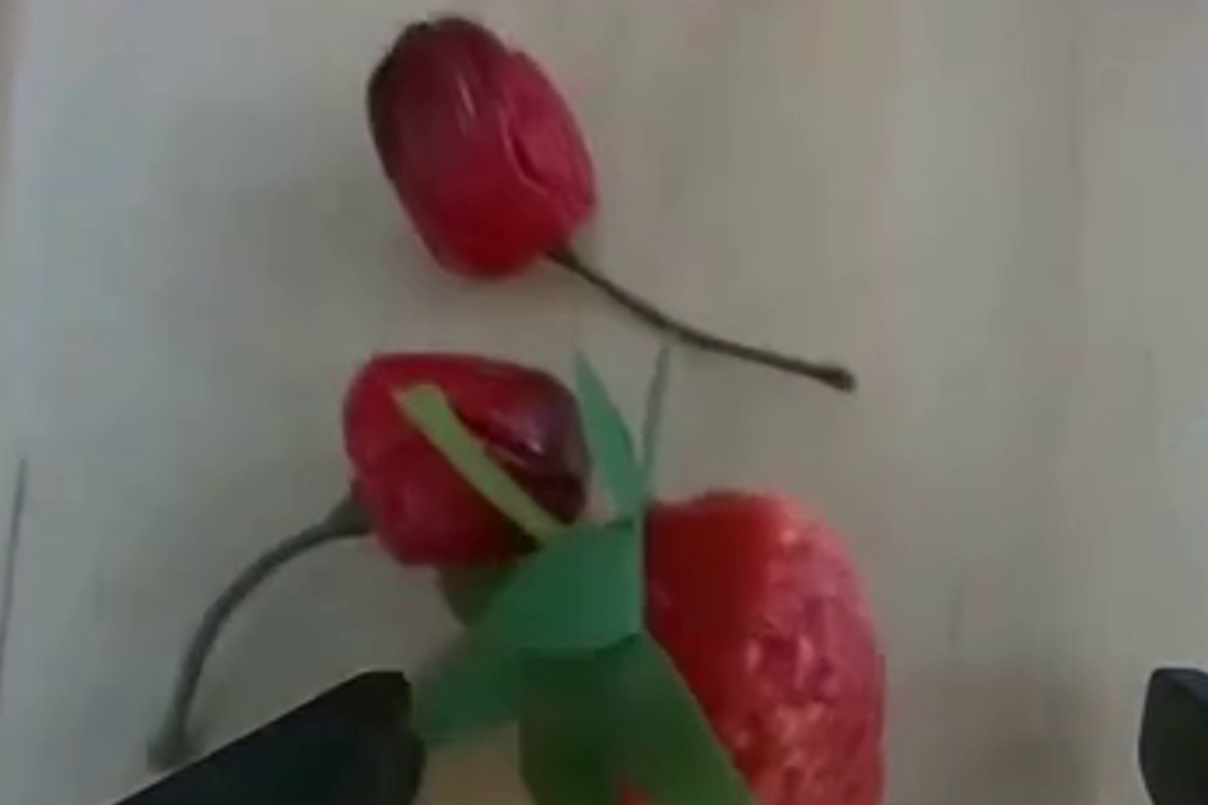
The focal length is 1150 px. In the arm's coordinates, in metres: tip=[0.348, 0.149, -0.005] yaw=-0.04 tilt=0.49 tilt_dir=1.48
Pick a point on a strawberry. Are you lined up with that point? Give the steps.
Strawberry: at (761, 712)
Where the gripper would land: (810, 716)
Error right in the image ≈ -0.006 m
Error up in the image ≈ 0.002 m
Image right, in the arm's axes = (cos(yaw), sin(yaw)) = (cos(-0.04), sin(-0.04)) = (0.999, -0.040)
Image up, in the arm's axes = (-sin(yaw), cos(yaw)) = (0.040, 0.999)
Move = error right · image right + error up · image up = -0.006 · (0.999, -0.040) + 0.002 · (0.040, 0.999) = (-0.006, 0.002) m
Target = tip + move = (0.348, 0.149) + (-0.006, 0.002) = (0.342, 0.151) m
Length of the move = √((-0.006)² + 0.002²) = 0.006 m
Lined up (within 0.02 m)? 0.006 < 0.02, so yes
